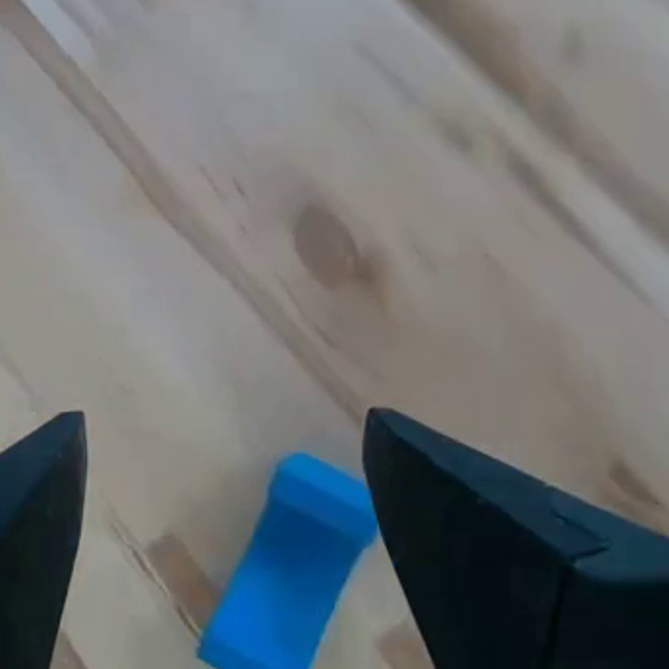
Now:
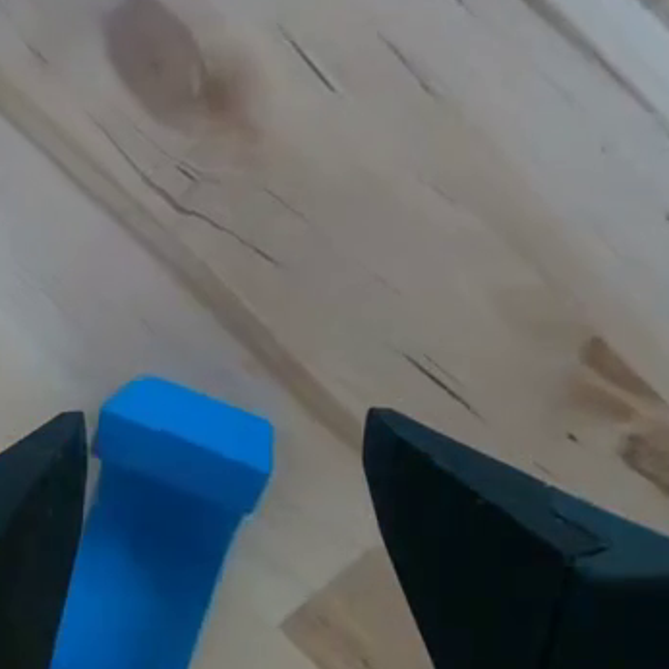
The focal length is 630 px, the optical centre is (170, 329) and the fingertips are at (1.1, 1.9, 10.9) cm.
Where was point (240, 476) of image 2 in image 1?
[357, 517]
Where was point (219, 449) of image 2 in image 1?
[341, 497]
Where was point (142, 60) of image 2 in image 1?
[316, 248]
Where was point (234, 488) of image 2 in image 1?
[355, 530]
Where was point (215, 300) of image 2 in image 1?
[349, 406]
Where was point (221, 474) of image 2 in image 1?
[347, 520]
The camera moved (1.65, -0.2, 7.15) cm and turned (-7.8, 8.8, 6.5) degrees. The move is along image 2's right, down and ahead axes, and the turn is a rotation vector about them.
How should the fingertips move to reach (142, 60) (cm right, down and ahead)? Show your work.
Same point in image 1: (316, 248)
Lens distortion: small
Corrected for the turn = (316, 248) rotated by (7.8, -8.8, -6.5) degrees = (205, 151)
Disparity in y = 151 - 60 = 91 px
Pixels from centre = 151 - 329 = -178 px
Depth = (focal length · move down - pixels from centre · move ahead) / disparity = (630 · (-0.2) - (-178) · 7.15) / 91 = (-126 - (-1272.7)) / 91 = 1146.7 / 91 = 12.6 cm
Right of the camera = (x - centre x) · depth / focal length = (142 - 170) · 12.6 / 630 = -0.6 cm
Down from the camera = (y - centre y) · depth / focal length = (60 - 329) · 12.6 / 630 = -5.4 cm
Offset = (right, down, depth) - fingertips = (-0.6, -5.4, 12.6) - (1.1, 1.9, 10.9) = (-1.7, -7.3, 1.7) cm
If I closed now, would that point be between the fingertips? no
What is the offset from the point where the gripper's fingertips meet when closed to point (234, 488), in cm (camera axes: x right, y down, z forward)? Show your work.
Same point in image 1: (355, 530)
Lens distortion: small
Corrected for the turn = (355, 530) rotated by (7.8, -8.8, -6.5) degrees = (265, 419)
Disparity in y = 419 - 488 = -69 px
Pixels from centre = 419 - 329 = 90 px
Depth = (focal length · move down - pixels from centre · move ahead) / disparity = (630 · (-0.2) - 90 · 7.15) / (-69) = (-126 - 643.5) / (-69) = -769.5 / (-69) = 11.2 cm
Right of the camera = (x - centre x) · depth / focal length = (234 - 170) · 11.2 / 630 = 1.1 cm
Down from the camera = (y - centre y) · depth / focal length = (488 - 329) · 11.2 / 630 = 2.8 cm
Offset = (right, down, depth) - fingertips = (1.1, 2.8, 11.2) - (1.1, 1.9, 10.9) = (0.0, 0.9, 0.3) cm
If I closed now, would that point be between the fingertips? maybe
